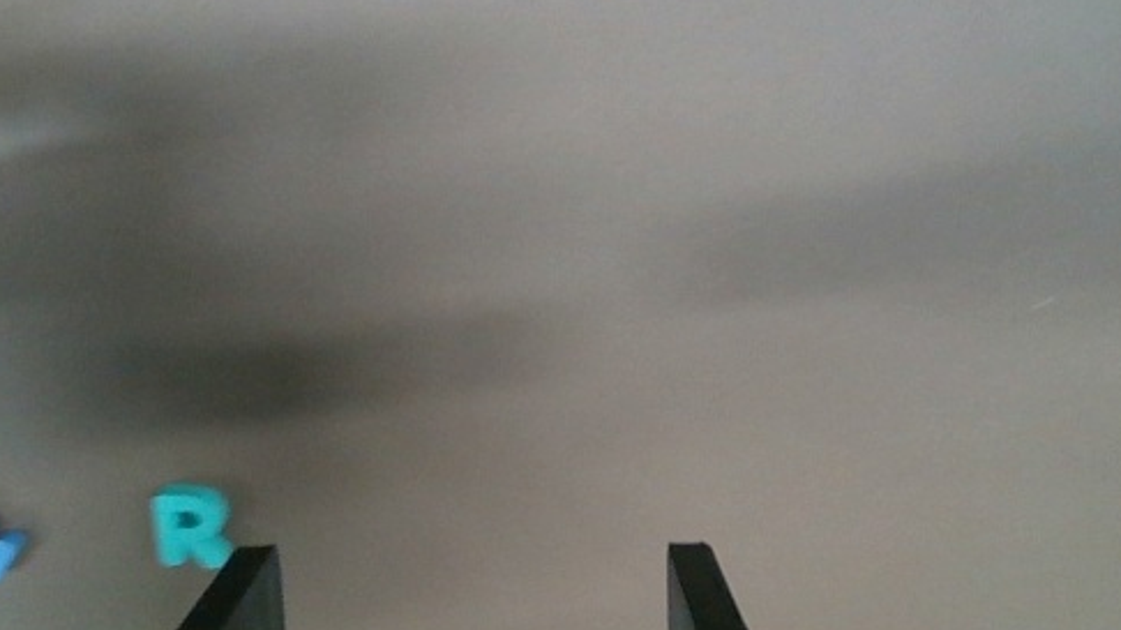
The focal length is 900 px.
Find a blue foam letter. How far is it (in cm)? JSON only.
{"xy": [192, 513], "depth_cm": 35.1}
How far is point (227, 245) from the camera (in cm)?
31.3
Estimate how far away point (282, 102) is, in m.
0.294
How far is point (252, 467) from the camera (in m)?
0.344
